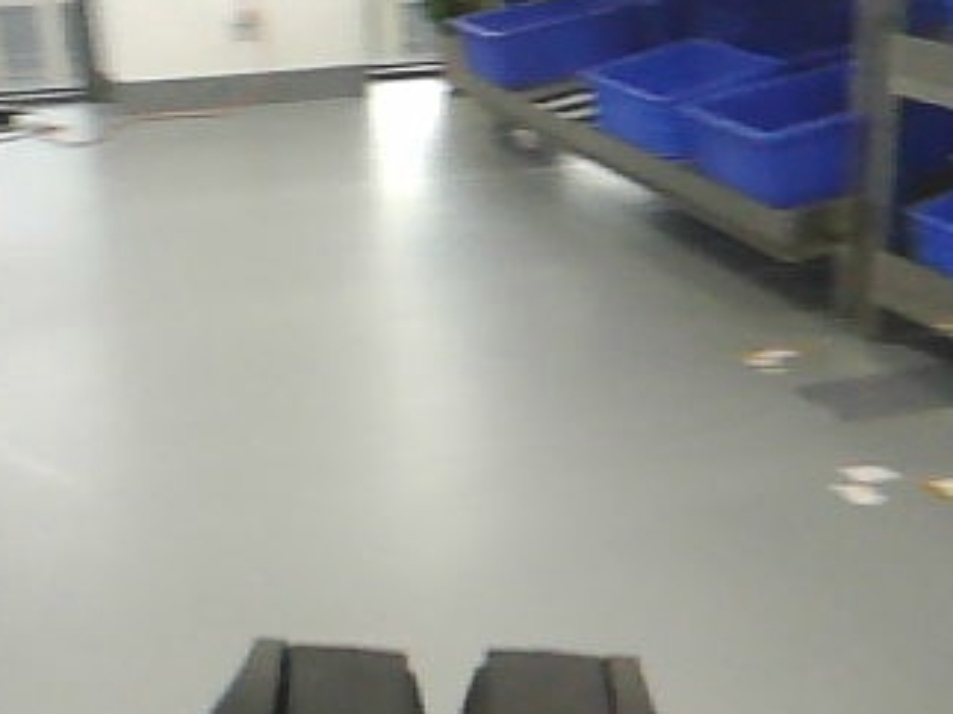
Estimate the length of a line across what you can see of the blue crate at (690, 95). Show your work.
Actual span: about 38.5 cm
Opposite edges: (599, 126), (781, 65)
Apparent span = sqrt((781 - 599)^2 + (126 - 65)^2) = 192 px
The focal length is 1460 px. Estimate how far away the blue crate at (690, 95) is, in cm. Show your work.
Depth = focal length * actual span / apparent span = 1460 * 38.5 / 192 = 292.8 cm
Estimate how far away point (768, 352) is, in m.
2.664
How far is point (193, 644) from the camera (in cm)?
184.1
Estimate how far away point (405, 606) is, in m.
1.934
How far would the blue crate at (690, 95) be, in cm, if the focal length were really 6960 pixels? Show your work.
Depth = focal length * actual span / apparent span = 6960 * 38.5 / 192 = 1395.6 cm
